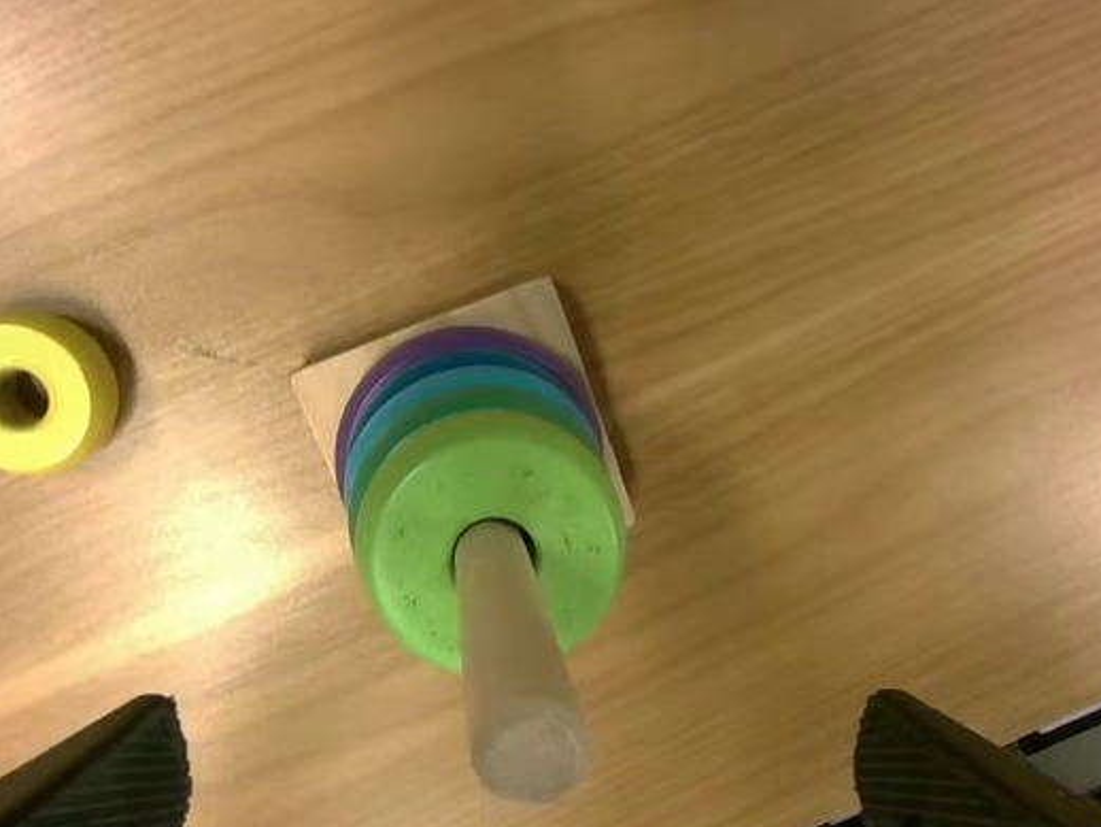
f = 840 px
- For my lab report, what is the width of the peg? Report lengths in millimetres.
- Around 15 mm
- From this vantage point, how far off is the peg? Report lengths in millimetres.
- Around 117 mm
